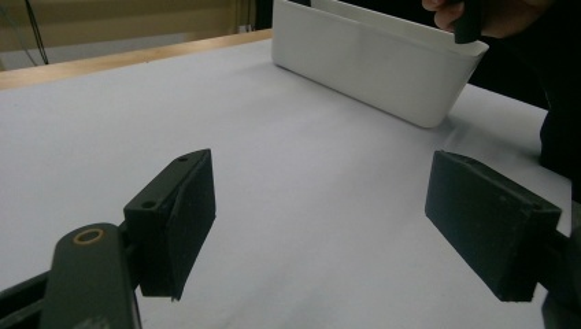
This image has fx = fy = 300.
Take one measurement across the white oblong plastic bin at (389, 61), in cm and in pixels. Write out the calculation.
Real size ≈ 25.9 cm
Edge pixels: (273, 32), (462, 87)
Apparent size = √((462 − 273)² + (87 − 32)²) = 197 px
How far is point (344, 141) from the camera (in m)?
0.318
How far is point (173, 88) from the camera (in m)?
0.359
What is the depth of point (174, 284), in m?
0.071
